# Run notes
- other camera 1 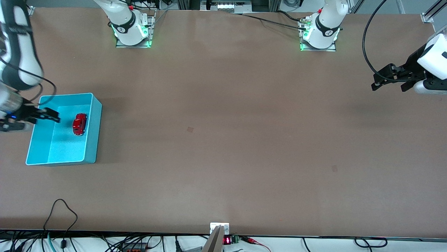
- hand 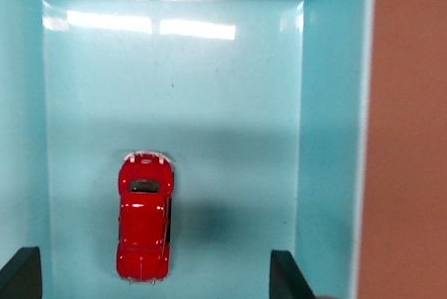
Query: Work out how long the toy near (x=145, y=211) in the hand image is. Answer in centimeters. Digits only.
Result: 10.5
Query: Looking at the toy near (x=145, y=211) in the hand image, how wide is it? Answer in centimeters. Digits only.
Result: 4.2
